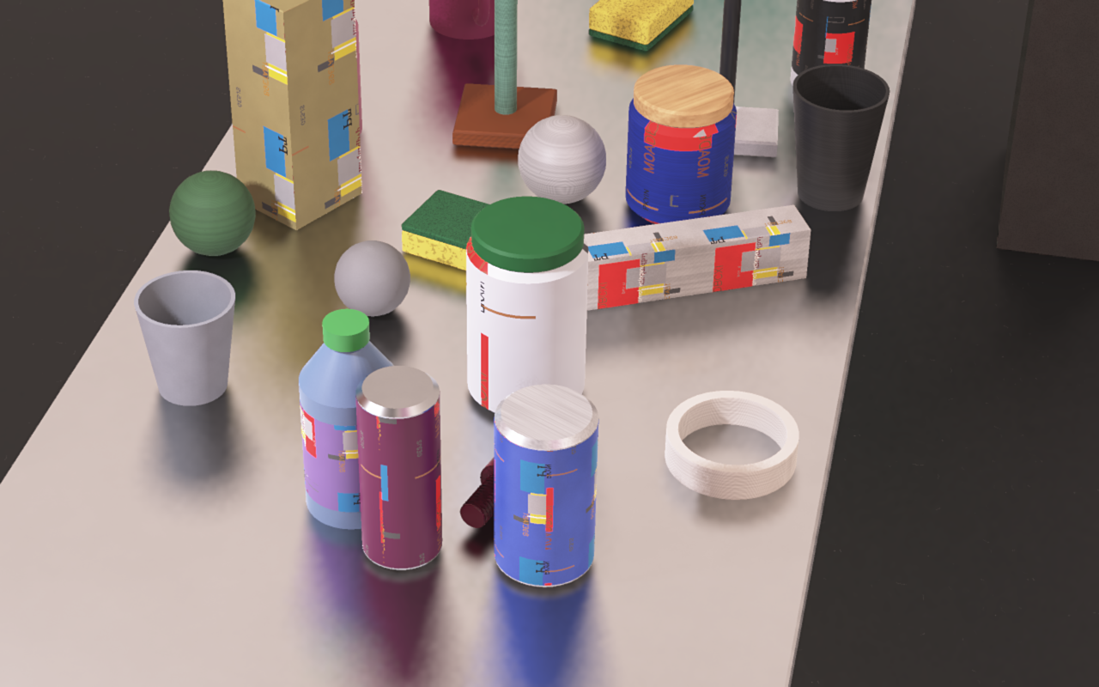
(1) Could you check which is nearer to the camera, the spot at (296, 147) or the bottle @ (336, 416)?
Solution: the bottle @ (336, 416)
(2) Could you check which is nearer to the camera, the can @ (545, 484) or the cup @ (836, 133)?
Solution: the can
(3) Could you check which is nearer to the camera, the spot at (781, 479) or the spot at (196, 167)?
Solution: the spot at (781, 479)
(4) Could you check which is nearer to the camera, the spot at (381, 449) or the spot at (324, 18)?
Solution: the spot at (381, 449)
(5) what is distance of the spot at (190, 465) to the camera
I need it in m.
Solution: 1.60 meters
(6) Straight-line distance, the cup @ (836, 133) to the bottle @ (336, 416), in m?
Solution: 0.54 meters
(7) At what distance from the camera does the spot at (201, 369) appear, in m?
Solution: 1.63 meters
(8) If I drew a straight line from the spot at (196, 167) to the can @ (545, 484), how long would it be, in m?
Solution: 2.01 meters
